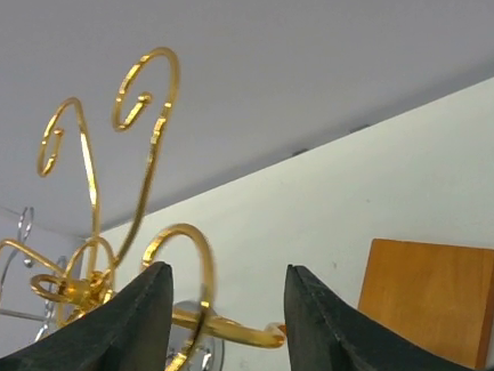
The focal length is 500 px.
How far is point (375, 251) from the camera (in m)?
0.484
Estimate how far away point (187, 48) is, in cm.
48.9
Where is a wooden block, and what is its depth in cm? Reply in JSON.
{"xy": [430, 287], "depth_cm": 43.2}
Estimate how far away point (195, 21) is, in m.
0.453
